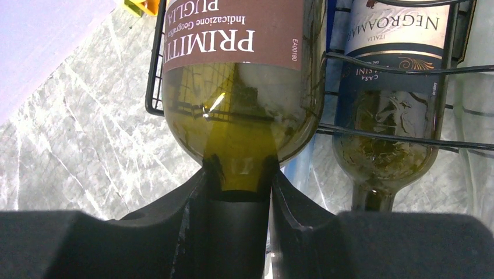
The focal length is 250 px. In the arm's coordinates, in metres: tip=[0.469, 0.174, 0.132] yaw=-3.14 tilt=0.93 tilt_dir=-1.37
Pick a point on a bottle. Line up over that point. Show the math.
Bottle: pixel (400, 37)
Where the gripper would land: (241, 170)
Offset right in the image ≈ 0.097 m
Offset up in the image ≈ 0.087 m
Image right, in the arm's axes = (cos(yaw), sin(yaw)) = (cos(-3.14), sin(-3.14)) = (-1.000, -0.002)
Image up, in the arm's axes = (-sin(yaw), cos(yaw)) = (0.002, -1.000)
Move = offset right × image right + offset up × image up = 0.097 × (-1.000, -0.002) + 0.087 × (0.002, -1.000) = (-0.097, -0.087) m
Goal = tip + move = (0.469, 0.174) + (-0.097, -0.087) = (0.372, 0.087) m
Length of the move = √((-0.097)² + (-0.087)²) = 0.130 m
Lined up to begin with (within 0.02 m)? 0.130 ≥ 0.02, so no
